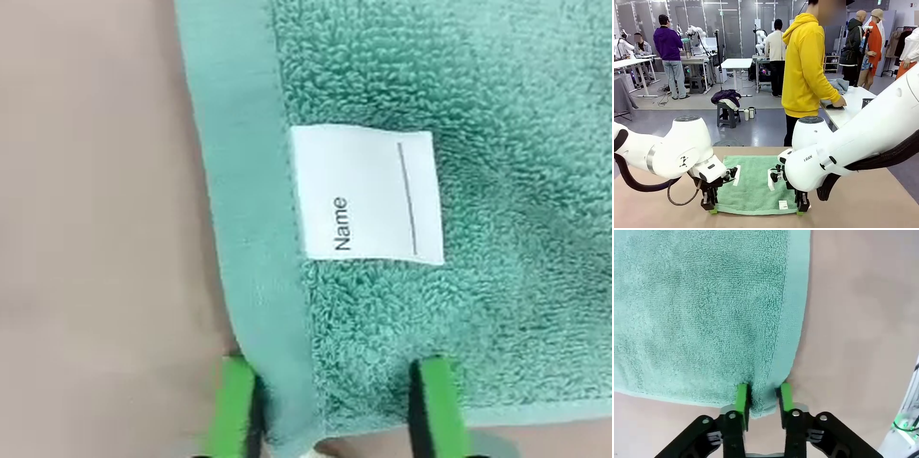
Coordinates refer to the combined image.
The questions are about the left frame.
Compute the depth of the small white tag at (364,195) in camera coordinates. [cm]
12.8 cm

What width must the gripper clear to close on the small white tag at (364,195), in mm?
29 mm

